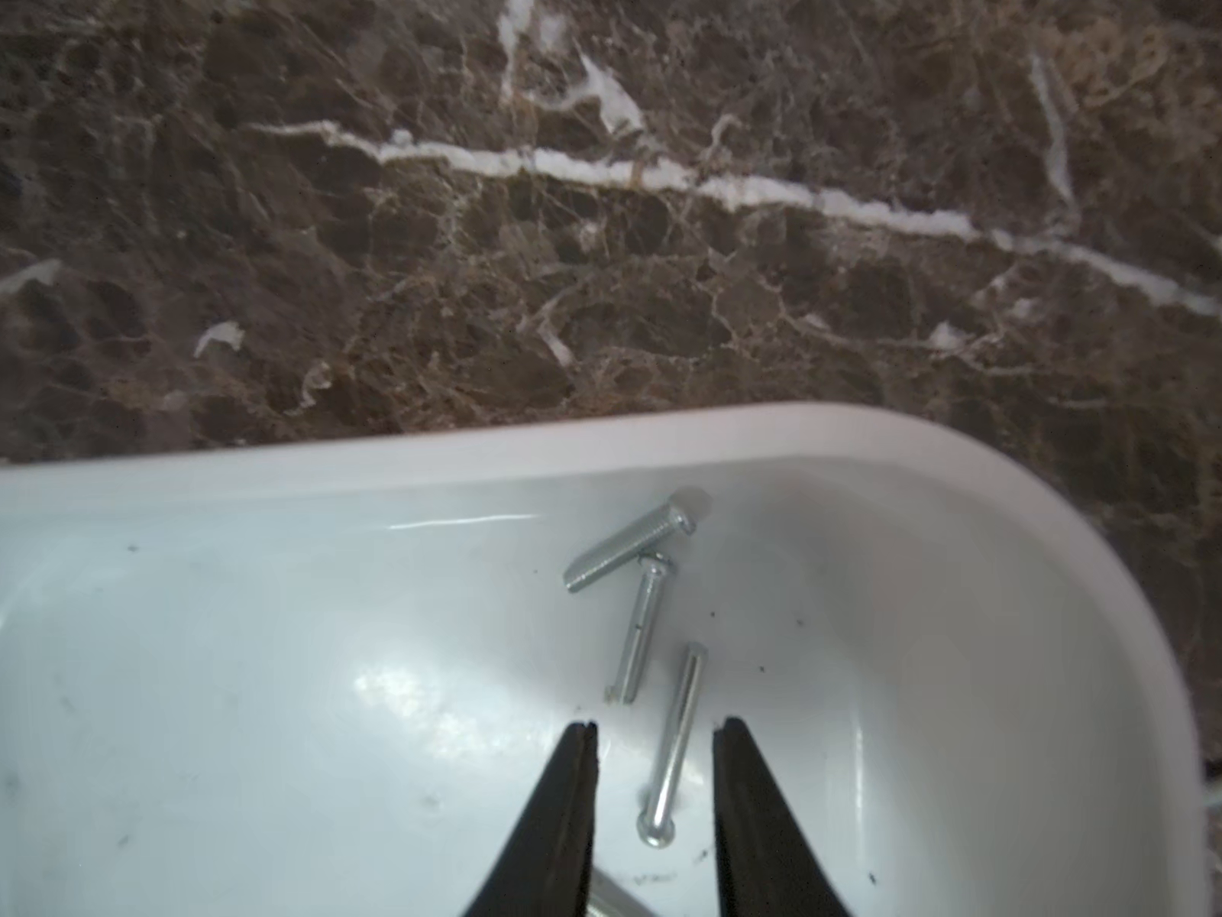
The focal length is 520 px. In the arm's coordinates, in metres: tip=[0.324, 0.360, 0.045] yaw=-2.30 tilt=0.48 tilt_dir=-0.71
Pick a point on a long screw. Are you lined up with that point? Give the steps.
Long screw: at (674, 739)
Going straight down, the gripper lands at: (651, 687)
Offset right in the image ≈ 0.006 m
Offset up in the image ≈ -0.012 m
Image right, in the arm's axes = (cos(yaw), sin(yaw)) = (cos(-2.30), sin(-2.30)) = (-0.666, -0.746)
Image up, in the arm's axes = (-sin(yaw), cos(yaw)) = (0.746, -0.666)
Move = offset right · image right + offset up · image up = 0.006 · (-0.666, -0.746) + (-0.012) · (0.746, -0.666) = (-0.013, 0.004) m
Goal = tip + move = (0.324, 0.360) + (-0.013, 0.004) = (0.311, 0.364) m
Distance to move = √((-0.013)² + 0.004²) = 0.014 m
Lined up (within 0.02 m)? 0.014 < 0.02, so yes
